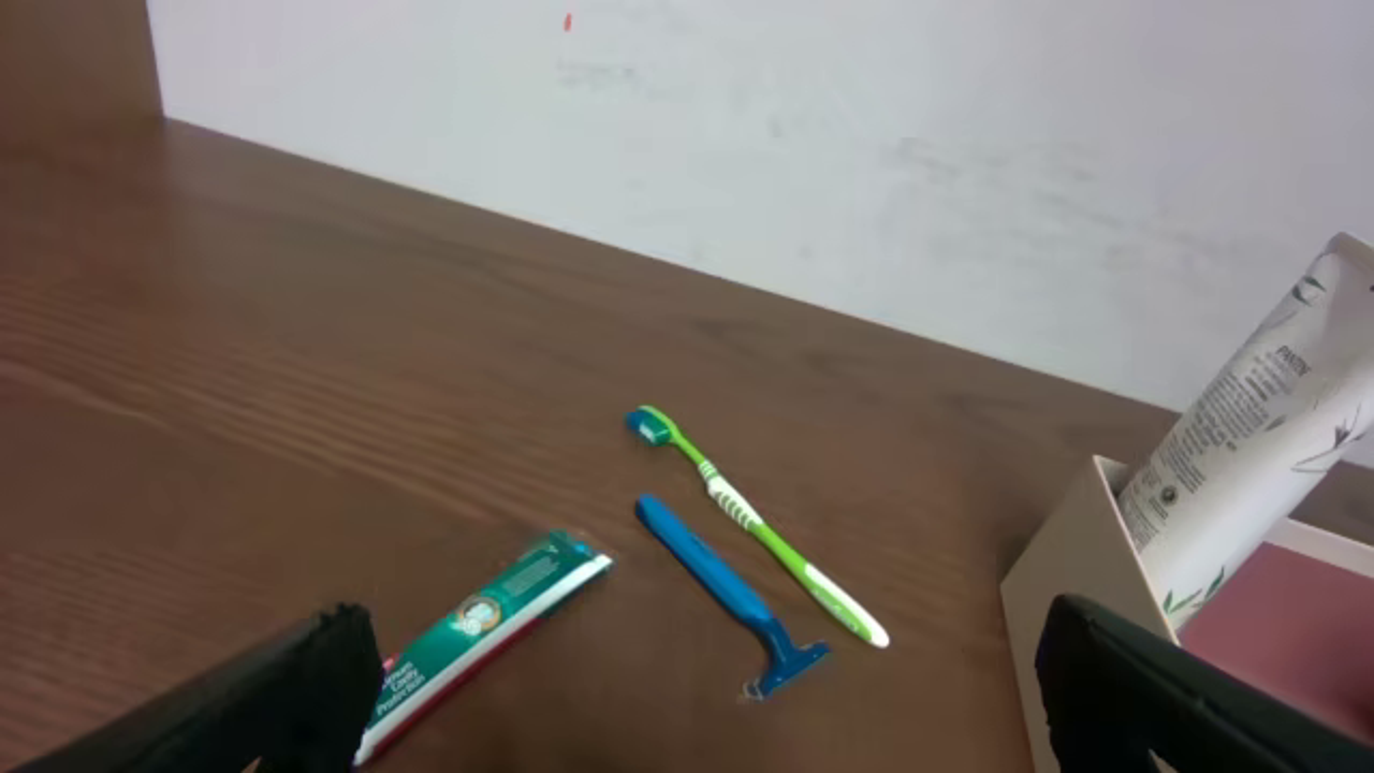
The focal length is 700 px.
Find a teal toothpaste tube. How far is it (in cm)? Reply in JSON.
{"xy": [561, 565], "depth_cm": 29.6}
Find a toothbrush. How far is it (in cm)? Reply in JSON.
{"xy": [651, 426], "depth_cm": 39.7}
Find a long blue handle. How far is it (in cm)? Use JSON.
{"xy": [737, 598], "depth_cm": 30.0}
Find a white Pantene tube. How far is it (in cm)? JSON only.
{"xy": [1280, 415], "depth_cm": 25.3}
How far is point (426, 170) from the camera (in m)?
0.610
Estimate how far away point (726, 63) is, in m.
0.528
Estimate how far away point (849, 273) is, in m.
0.599
